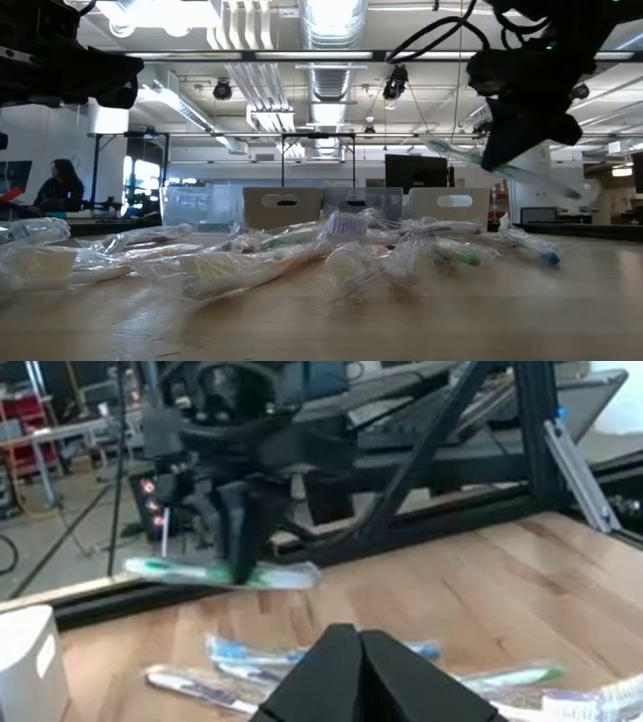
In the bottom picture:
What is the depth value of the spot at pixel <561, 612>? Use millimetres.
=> Around 534 millimetres
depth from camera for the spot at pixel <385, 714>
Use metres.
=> Around 0.086 metres
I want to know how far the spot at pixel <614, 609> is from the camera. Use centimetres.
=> Around 51.9 centimetres
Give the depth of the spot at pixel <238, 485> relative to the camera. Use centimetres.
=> Around 48.3 centimetres
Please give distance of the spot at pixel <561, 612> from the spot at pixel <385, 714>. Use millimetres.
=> Around 484 millimetres
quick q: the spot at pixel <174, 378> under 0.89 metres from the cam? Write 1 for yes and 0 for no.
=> 1
